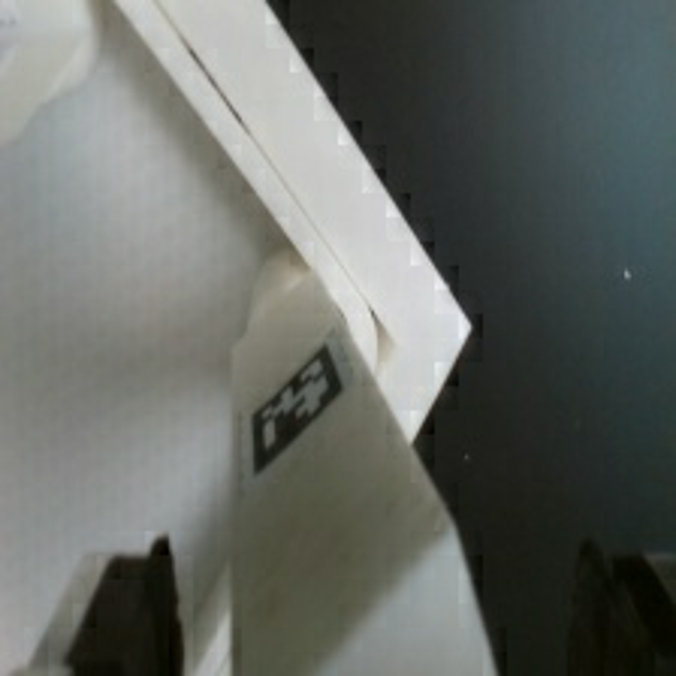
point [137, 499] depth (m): 0.199
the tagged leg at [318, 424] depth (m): 0.091
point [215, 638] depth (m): 0.187
